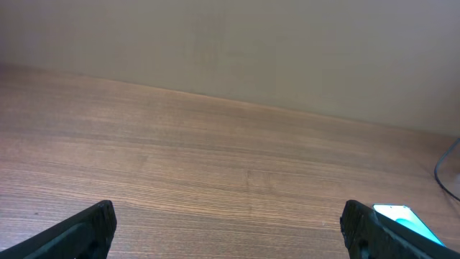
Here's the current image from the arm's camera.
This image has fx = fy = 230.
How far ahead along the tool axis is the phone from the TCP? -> 0.197 m
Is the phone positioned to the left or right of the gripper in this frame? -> right
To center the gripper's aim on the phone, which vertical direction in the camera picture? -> down
